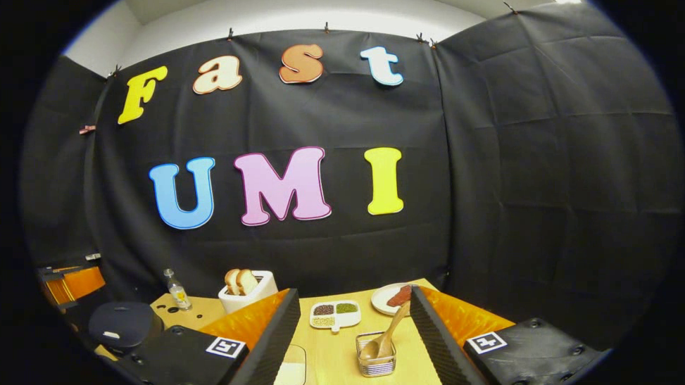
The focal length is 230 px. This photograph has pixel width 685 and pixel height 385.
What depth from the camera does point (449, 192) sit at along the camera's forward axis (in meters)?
1.05

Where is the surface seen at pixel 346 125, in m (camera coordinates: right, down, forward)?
(0.014, -0.328, 0.942)

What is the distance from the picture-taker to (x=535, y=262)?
0.63m

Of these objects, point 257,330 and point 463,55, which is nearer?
point 257,330

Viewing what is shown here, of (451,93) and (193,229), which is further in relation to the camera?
(451,93)

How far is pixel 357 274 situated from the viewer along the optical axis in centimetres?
90.8

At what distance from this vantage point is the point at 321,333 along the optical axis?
0.52 m

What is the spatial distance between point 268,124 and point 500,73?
1182mm

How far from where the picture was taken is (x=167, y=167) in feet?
2.42

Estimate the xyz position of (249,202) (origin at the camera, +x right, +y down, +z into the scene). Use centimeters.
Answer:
(-35.7, 4.4, 81.8)

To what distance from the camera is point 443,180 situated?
3.441 ft

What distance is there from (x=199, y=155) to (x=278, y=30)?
0.87 meters

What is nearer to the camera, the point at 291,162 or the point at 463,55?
the point at 291,162

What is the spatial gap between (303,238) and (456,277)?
0.80 meters

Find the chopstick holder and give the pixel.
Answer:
[376, 362]

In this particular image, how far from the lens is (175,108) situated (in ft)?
2.43

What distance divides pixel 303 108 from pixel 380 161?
425 mm

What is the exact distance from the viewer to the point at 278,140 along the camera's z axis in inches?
33.92
